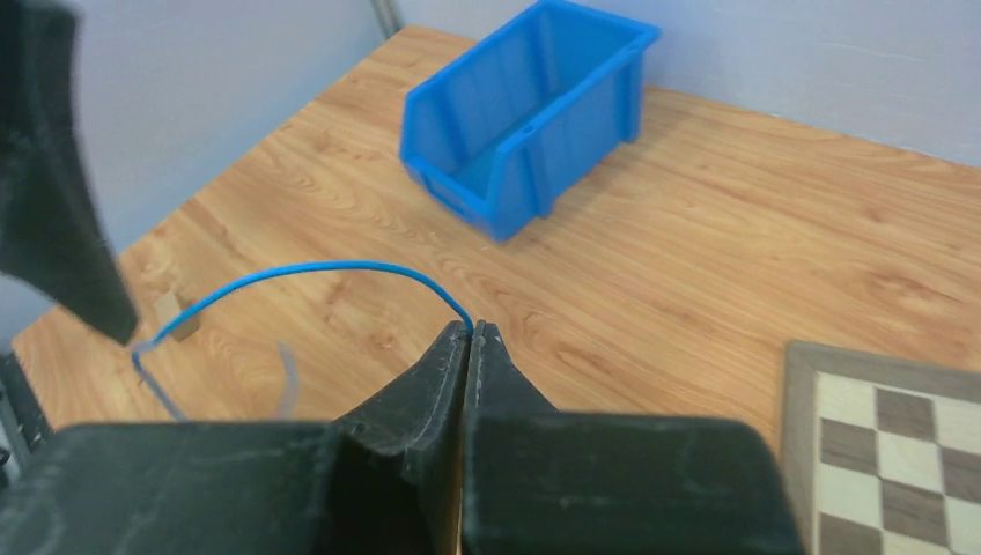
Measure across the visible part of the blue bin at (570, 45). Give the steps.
True size: about 26.8 cm
Opposite edges: (427, 189), (656, 28)
Size in pixels = sqrt((656 - 427)^2 + (189 - 28)^2) = 280 px
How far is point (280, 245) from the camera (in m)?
0.580
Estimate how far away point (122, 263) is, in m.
0.630
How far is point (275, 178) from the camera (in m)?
0.656
